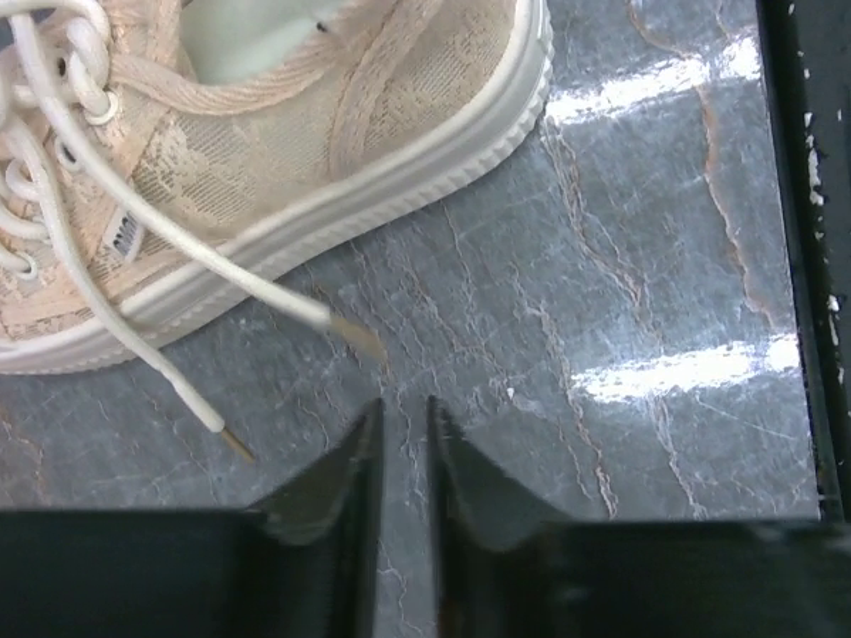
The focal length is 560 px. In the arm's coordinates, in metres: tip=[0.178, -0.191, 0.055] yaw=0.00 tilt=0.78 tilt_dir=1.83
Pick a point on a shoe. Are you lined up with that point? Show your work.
Shoe: at (158, 155)
Spot straight below the gripper: (440, 380)
Error right in the image ≈ -0.052 m
Error up in the image ≈ 0.064 m
Image right, in the arm's axes = (cos(yaw), sin(yaw)) = (cos(0.00), sin(0.00)) = (1.000, 0.000)
Image up, in the arm's axes = (-sin(yaw), cos(yaw)) = (0.000, 1.000)
Move = error right × image right + error up × image up = -0.052 × (1.000, 0.000) + 0.064 × (0.000, 1.000) = (-0.052, 0.064) m
Goal = tip + move = (0.178, -0.191) + (-0.052, 0.064) = (0.126, -0.127) m
Distance to move = √((-0.052)² + 0.064²) = 0.082 m
Lined up (within 0.02 m)? 0.082 ≥ 0.02, so no
